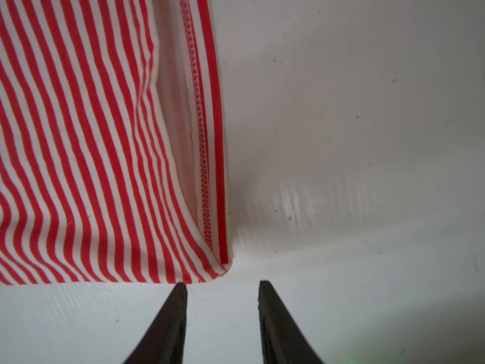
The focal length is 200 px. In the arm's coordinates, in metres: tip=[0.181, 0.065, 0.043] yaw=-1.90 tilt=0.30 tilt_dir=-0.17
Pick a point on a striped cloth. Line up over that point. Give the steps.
Striped cloth: pixel (55, 197)
Where the gripper would land: (222, 256)
Gap right in the image ≈ -0.101 m
Gap up in the image ≈ 0.033 m
Image right, in the arm's axes = (cos(yaw), sin(yaw)) = (cos(-1.90), sin(-1.90)) = (-0.323, -0.946)
Image up, in the arm's axes = (-sin(yaw), cos(yaw)) = (0.946, -0.323)
Move = gap right × image right + gap up × image up = -0.101 × (-0.323, -0.946) + 0.033 × (0.946, -0.323) = (0.064, 0.085) m
Target = tip + move = (0.181, 0.065) + (0.064, 0.085) = (0.245, 0.150) m
Distance to move = √(0.064² + 0.085²) = 0.106 m
Already lined up (within 0.02 m)? 0.106 ≥ 0.02, so no
